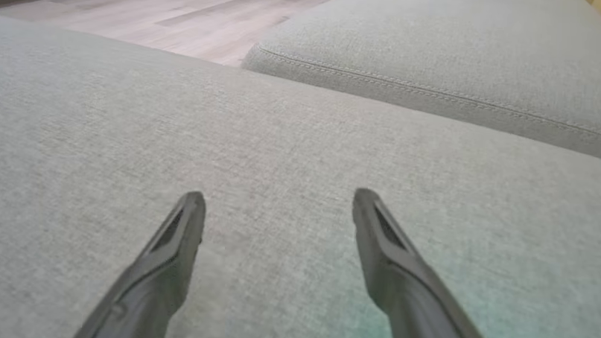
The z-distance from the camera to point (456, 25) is 0.500 m.
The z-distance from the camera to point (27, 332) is 0.088 m.
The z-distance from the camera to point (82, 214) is 0.124 m.
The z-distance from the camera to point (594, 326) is 0.114 m.
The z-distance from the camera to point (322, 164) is 0.167 m.
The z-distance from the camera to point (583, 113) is 0.375 m.
